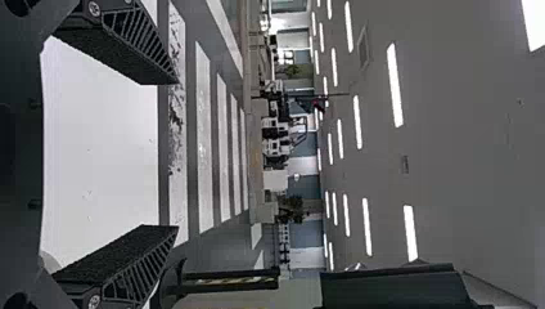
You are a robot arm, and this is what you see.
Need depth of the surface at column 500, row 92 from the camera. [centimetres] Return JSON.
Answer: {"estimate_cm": 215}
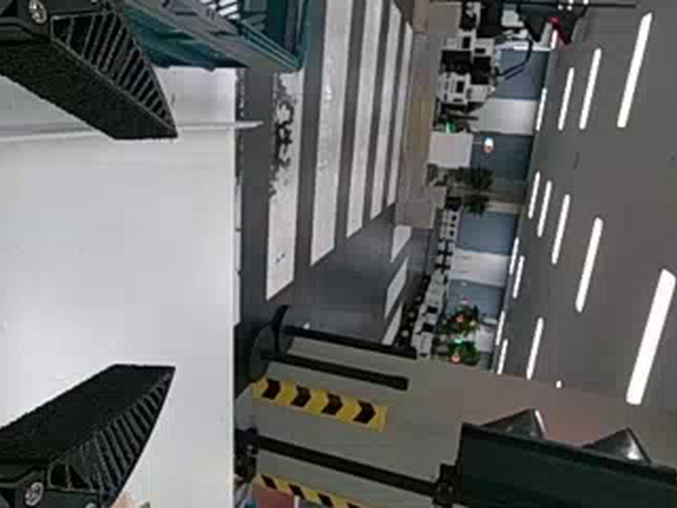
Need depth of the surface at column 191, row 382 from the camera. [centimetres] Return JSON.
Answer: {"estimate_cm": 63}
